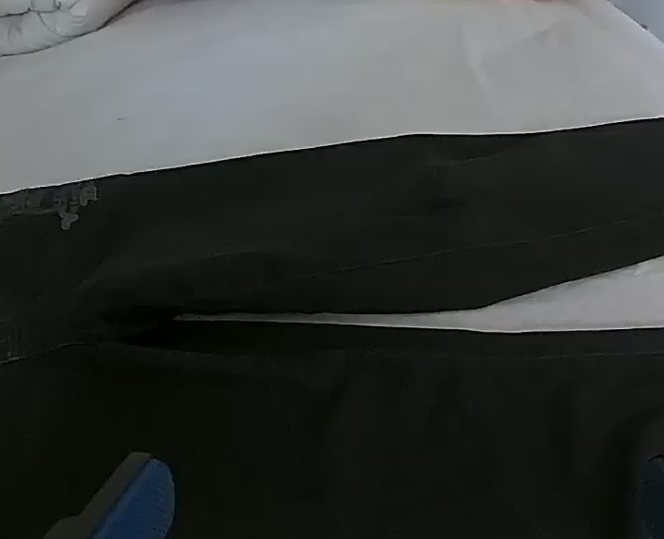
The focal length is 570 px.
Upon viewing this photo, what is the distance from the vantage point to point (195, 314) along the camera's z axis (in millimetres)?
244

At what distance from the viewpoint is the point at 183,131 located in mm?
416

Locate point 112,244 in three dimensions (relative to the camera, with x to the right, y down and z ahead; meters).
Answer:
(-0.114, -0.013, 0.280)

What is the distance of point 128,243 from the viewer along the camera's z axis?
0.28m

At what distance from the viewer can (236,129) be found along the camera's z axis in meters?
0.41

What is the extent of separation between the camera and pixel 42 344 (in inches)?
9.04

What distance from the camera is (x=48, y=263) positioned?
26.8cm

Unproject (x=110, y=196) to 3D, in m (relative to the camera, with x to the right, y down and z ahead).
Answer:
(-0.130, -0.043, 0.314)

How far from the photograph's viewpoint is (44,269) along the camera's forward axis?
266mm

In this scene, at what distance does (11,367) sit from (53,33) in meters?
0.79

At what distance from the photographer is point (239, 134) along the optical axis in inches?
15.73

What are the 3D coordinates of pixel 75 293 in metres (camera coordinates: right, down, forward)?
(-0.120, 0.010, 0.247)

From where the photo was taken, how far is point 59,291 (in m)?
0.25
